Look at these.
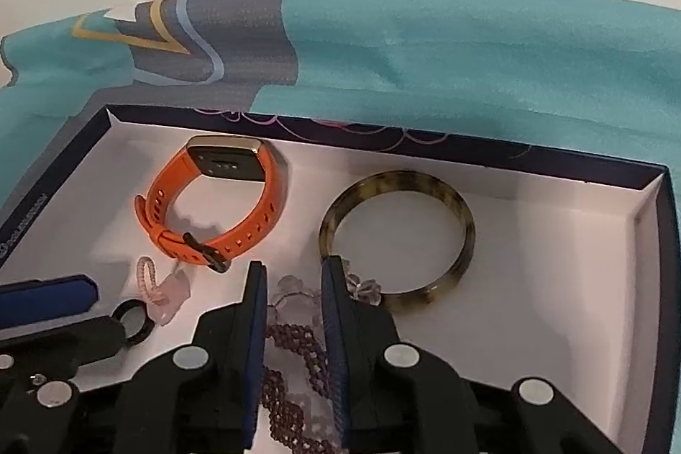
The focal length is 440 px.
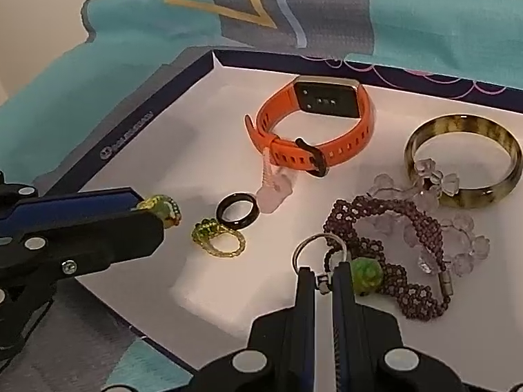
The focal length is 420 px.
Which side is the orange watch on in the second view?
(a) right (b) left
a
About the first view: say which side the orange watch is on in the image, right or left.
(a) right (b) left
b
